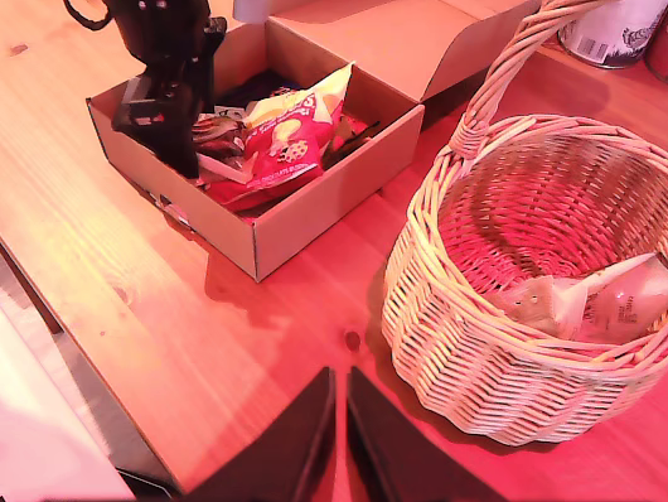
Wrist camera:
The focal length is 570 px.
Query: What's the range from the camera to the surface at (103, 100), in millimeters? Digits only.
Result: 491
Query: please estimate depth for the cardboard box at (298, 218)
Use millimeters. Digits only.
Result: 432
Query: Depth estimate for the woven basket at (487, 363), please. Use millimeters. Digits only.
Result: 307
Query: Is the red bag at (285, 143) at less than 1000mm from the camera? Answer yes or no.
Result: Yes.
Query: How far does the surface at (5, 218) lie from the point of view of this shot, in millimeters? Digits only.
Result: 467
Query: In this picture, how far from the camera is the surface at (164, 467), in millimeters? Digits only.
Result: 358
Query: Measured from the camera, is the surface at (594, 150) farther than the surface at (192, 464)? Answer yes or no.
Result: Yes.
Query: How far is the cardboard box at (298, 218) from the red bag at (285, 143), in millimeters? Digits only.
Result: 65
